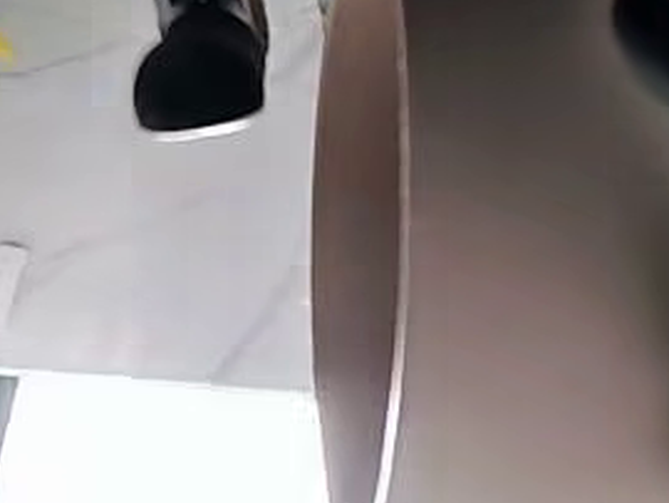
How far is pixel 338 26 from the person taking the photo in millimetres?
159

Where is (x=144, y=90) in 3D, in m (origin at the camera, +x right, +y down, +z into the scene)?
(-0.032, -0.028, 0.136)

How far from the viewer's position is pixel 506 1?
9.1 cm

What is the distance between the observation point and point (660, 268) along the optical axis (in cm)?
8.5

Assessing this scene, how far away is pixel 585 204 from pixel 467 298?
18 millimetres

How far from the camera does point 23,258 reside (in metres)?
1.942

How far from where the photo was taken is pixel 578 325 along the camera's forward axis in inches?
3.39

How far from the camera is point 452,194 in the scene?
0.087 metres

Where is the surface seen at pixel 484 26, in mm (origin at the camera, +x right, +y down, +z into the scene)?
(18, -27, 89)

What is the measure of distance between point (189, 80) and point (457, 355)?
71 millimetres

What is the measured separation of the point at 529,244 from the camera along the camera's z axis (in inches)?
3.38

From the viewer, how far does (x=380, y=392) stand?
161 millimetres

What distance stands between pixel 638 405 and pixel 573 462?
0.011 meters

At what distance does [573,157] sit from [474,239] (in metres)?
0.015

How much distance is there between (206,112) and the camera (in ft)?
0.438

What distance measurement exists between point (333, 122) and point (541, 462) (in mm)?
103

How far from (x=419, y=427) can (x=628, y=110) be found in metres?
0.045

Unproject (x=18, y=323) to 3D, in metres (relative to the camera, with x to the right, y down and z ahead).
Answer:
(-0.730, 0.161, 1.995)
